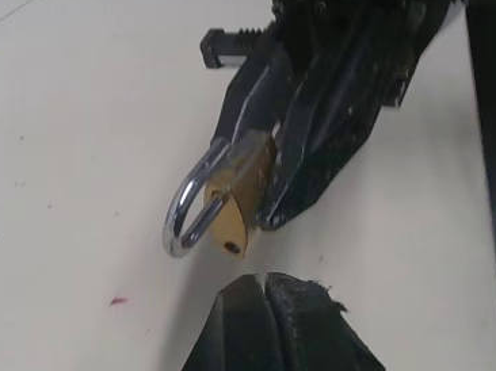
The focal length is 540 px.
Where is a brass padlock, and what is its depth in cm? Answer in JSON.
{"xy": [240, 180], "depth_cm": 12.4}
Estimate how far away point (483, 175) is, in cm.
28.1
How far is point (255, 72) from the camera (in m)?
0.156
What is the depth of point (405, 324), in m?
0.212
